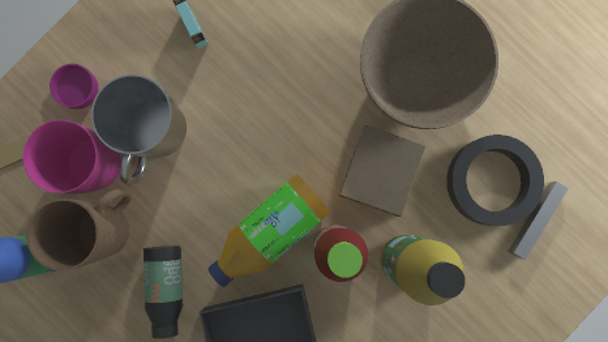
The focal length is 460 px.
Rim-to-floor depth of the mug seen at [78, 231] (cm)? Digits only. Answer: 9
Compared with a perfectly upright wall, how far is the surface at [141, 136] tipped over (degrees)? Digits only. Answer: 90
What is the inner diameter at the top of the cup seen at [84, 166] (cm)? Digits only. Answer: 8
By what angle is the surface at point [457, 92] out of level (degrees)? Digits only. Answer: 49
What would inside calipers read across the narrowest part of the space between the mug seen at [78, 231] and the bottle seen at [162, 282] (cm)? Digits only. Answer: 3
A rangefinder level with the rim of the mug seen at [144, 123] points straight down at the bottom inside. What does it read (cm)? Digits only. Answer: 8
